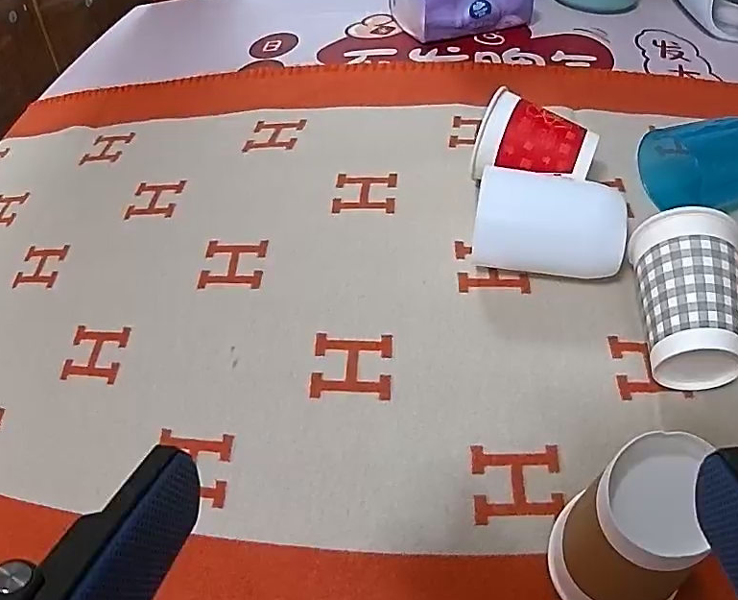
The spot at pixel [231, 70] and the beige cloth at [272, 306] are 34.2 cm apart.
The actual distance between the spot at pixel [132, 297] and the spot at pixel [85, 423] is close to 10.0 cm.
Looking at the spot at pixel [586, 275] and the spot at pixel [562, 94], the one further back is the spot at pixel [562, 94].
